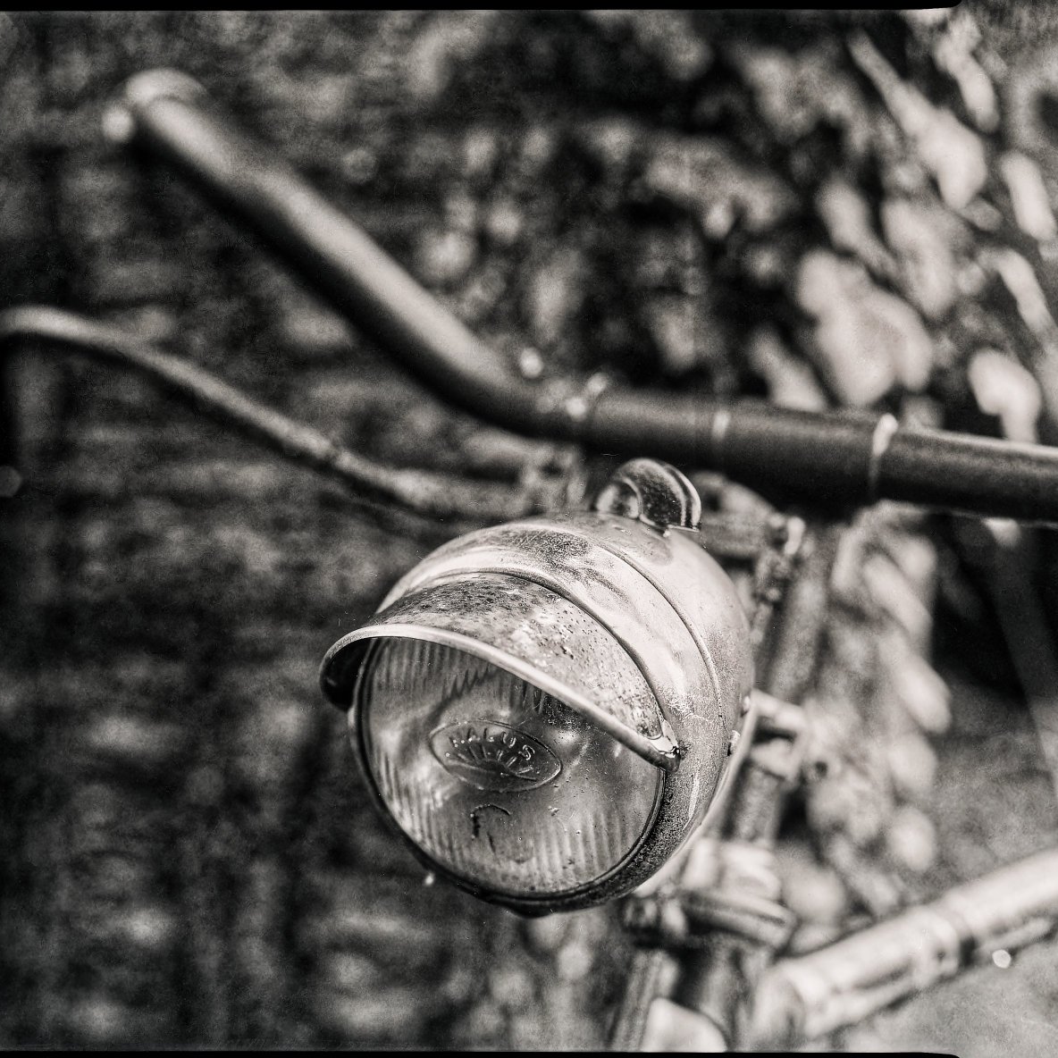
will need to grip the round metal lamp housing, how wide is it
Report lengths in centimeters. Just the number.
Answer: 9.0
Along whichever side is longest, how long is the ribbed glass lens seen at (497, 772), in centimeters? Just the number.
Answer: 7.8
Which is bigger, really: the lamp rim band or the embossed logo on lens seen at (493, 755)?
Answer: lamp rim band
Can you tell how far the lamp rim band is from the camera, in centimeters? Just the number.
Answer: 27.7
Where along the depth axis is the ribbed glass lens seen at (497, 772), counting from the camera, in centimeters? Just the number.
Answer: 33.0
